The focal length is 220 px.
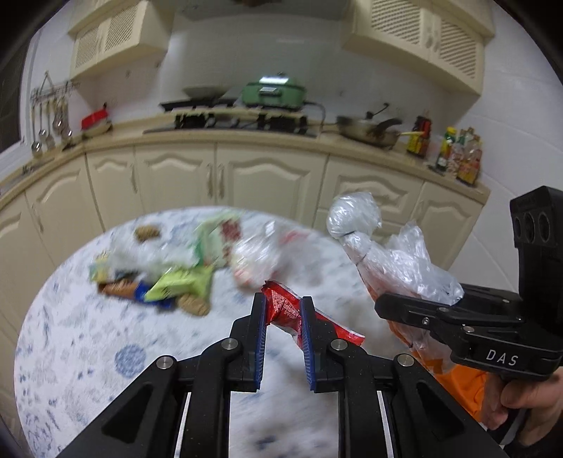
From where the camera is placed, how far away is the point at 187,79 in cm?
102.7

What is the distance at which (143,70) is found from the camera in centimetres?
97.3

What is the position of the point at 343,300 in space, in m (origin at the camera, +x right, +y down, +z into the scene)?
(0.091, 0.089, 0.306)

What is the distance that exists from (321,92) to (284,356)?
1.219 meters

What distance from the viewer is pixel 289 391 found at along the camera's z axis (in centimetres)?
20.1

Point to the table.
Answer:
[80,335]

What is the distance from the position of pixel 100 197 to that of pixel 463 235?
168.8 cm

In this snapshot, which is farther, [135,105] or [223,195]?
[135,105]

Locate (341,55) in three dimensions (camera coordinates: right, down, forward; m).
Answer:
(0.323, -0.971, 0.848)

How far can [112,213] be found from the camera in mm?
948

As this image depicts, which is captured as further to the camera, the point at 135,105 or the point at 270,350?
the point at 135,105

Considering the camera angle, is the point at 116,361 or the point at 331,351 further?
the point at 116,361

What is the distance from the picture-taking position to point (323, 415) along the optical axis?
0.178 m

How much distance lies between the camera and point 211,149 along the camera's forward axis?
28.32 inches

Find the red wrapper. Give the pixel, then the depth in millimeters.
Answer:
(285, 308), 123 millimeters

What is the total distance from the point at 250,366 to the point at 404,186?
31.17 inches

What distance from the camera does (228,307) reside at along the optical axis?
0.286 m

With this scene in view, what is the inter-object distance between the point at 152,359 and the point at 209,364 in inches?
8.71

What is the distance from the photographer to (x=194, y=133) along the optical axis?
2.270 feet
